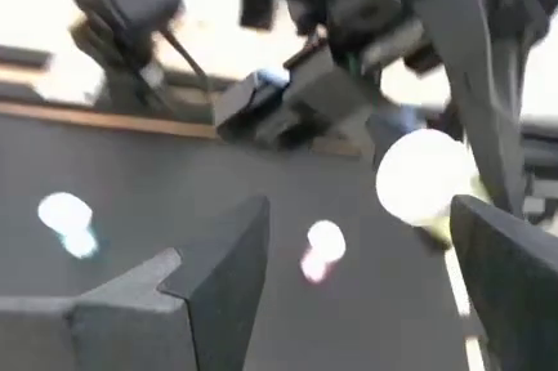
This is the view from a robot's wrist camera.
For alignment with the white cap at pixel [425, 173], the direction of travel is right.
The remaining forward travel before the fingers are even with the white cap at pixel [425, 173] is 2.2 centimeters.
